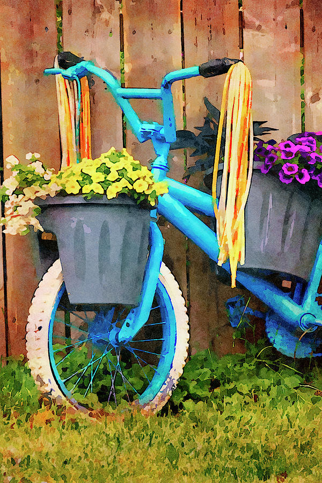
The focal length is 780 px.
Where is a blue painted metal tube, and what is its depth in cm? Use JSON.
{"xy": [213, 251], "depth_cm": 241.8}
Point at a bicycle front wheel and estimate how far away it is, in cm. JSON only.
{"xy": [99, 358], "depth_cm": 250.8}
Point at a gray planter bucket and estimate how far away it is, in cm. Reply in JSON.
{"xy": [100, 246], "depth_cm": 222.9}
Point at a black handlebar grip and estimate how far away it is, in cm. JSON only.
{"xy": [217, 66], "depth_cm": 224.4}
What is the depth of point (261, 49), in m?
2.827
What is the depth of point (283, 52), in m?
2.837
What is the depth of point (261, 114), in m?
2.817
